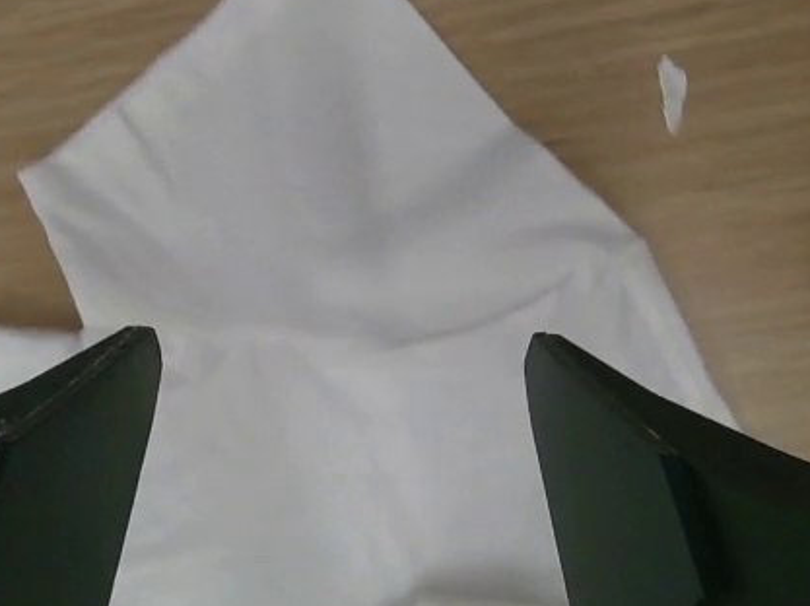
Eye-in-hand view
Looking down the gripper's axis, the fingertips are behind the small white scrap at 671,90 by 6.3 inches.
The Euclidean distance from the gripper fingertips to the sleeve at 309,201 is 6.9 inches.
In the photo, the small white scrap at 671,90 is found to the right of the gripper.
